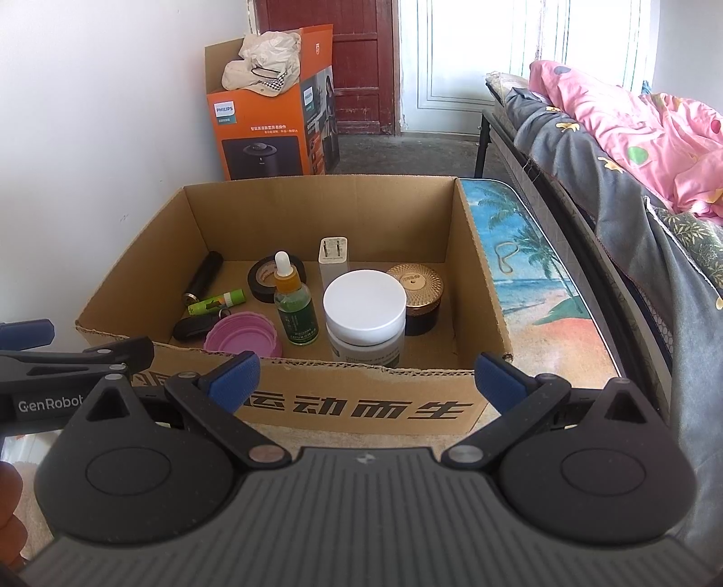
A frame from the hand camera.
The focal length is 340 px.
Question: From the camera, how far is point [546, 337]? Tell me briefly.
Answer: Point [546, 337] sits 30.1 cm from the camera.

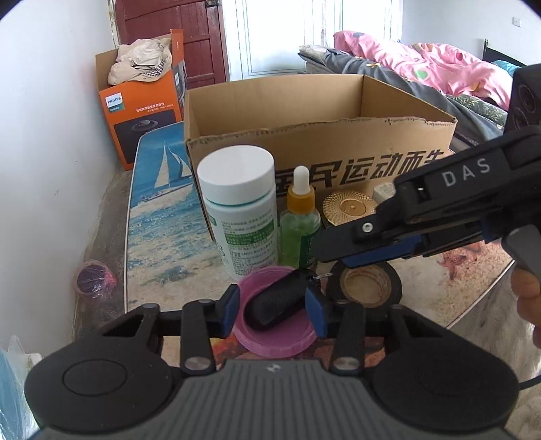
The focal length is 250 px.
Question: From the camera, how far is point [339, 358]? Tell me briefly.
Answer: Point [339, 358] sits 6.2 cm from the camera.

